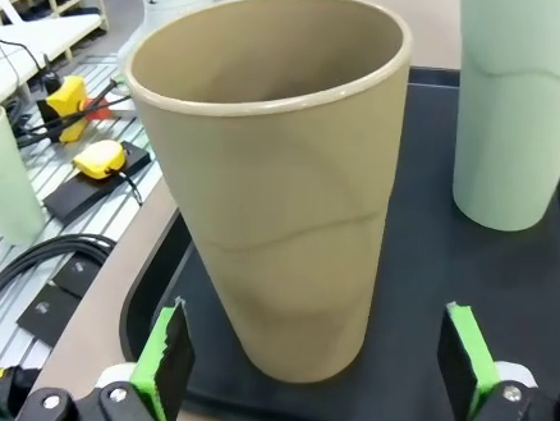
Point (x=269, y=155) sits 106 mm from the camera.
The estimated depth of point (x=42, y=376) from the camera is 228 mm.
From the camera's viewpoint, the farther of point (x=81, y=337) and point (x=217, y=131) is point (x=81, y=337).
